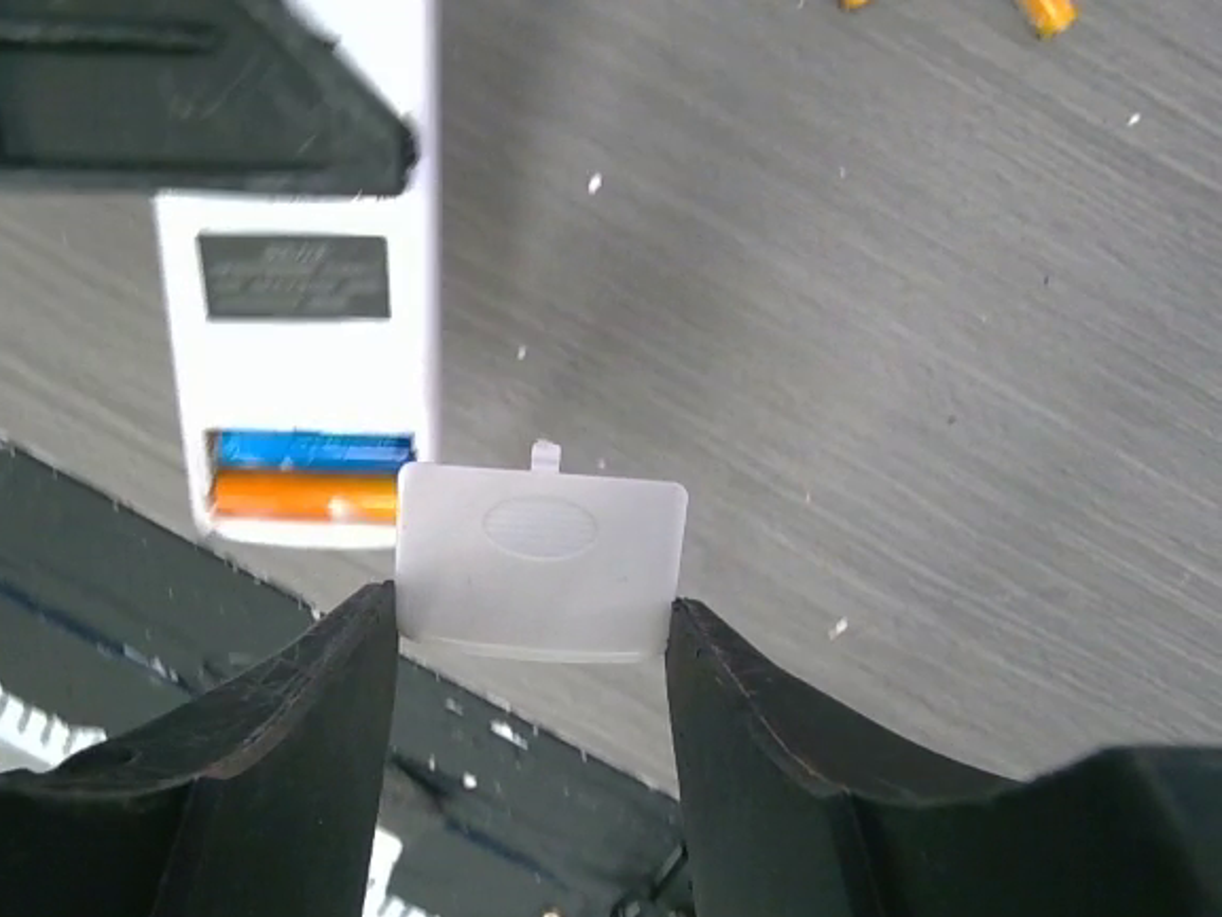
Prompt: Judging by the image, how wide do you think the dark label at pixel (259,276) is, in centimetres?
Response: 1.5 centimetres

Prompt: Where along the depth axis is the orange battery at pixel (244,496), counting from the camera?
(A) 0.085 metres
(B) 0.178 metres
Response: (B) 0.178 metres

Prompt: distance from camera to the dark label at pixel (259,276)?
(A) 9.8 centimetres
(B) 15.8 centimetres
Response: (B) 15.8 centimetres

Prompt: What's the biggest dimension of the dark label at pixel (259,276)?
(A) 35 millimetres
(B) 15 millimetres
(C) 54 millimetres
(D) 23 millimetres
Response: (A) 35 millimetres

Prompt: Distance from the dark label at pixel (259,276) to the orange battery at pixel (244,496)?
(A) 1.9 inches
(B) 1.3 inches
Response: (A) 1.9 inches

